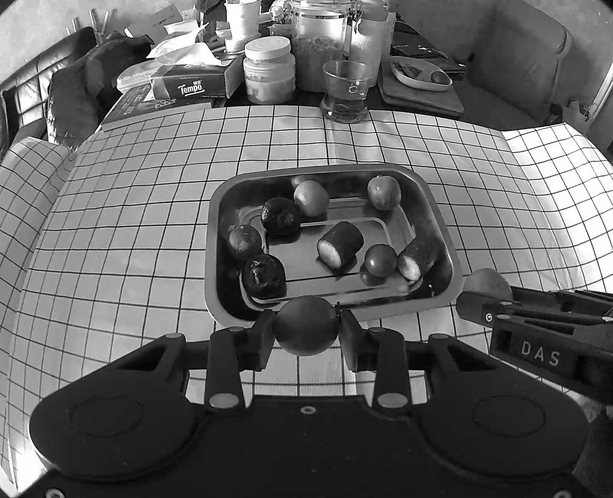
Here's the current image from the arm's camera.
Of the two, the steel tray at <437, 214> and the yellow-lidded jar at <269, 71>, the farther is the yellow-lidded jar.
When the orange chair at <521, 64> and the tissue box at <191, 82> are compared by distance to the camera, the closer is the tissue box.
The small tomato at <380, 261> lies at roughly 28.1 cm from the camera.
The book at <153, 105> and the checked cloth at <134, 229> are 29.1 cm apart.
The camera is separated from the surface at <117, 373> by 6.0 cm.
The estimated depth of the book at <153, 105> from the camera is 44.1 cm.
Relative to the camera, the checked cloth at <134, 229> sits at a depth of 32.1 cm.
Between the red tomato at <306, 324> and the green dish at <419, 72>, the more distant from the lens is the green dish.
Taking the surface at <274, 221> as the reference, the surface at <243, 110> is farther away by 13.3 cm.
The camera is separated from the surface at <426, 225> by 31.2 cm.
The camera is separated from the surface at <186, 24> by 55.8 cm.
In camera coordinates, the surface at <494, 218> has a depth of 34.9 cm.
